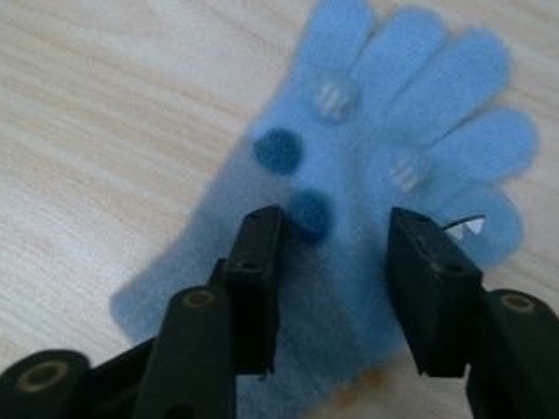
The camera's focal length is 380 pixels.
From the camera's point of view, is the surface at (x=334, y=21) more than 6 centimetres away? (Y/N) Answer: Y
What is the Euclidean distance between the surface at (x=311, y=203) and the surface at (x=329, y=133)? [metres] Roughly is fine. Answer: Best guess: 0.02 metres.
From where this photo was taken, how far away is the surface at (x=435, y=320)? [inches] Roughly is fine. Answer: It's 3 inches away.
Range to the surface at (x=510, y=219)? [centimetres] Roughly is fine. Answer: About 11 centimetres from the camera.
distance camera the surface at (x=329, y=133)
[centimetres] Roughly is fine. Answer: Somewhere near 9 centimetres.
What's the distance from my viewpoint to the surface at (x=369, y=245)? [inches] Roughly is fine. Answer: Approximately 4 inches.
